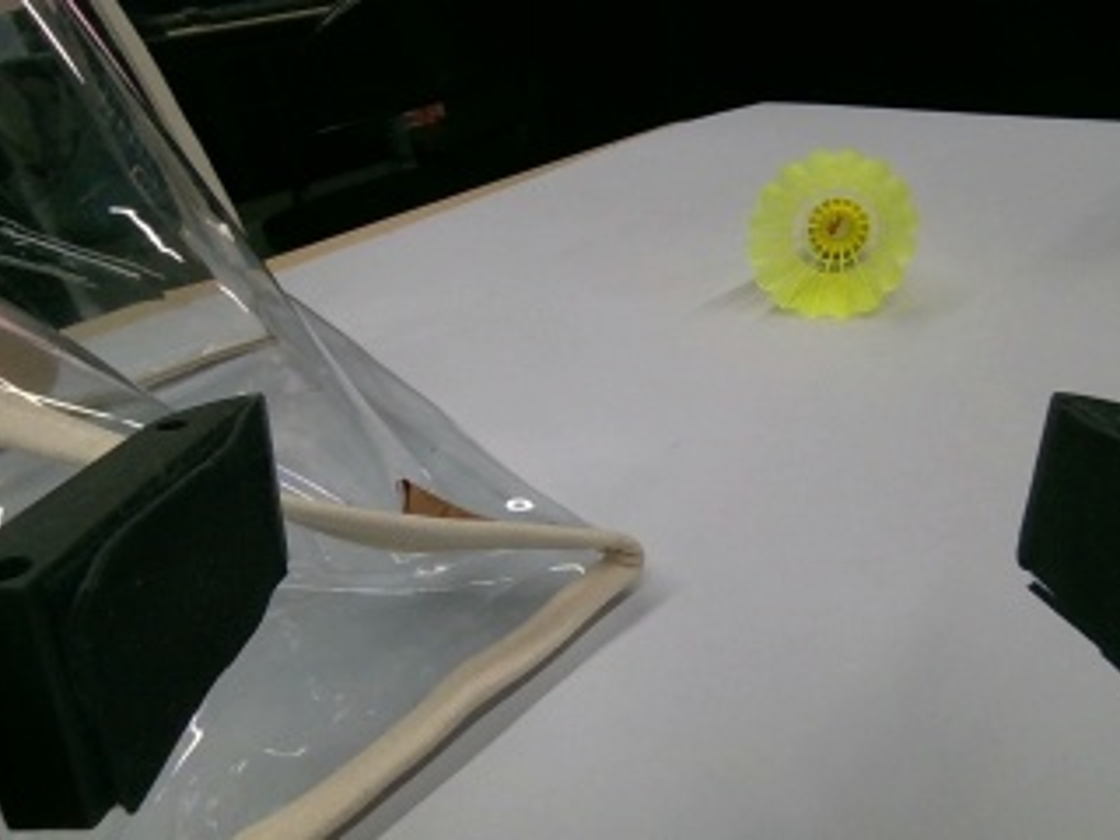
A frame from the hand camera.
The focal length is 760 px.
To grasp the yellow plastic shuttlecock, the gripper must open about 6.3 cm.
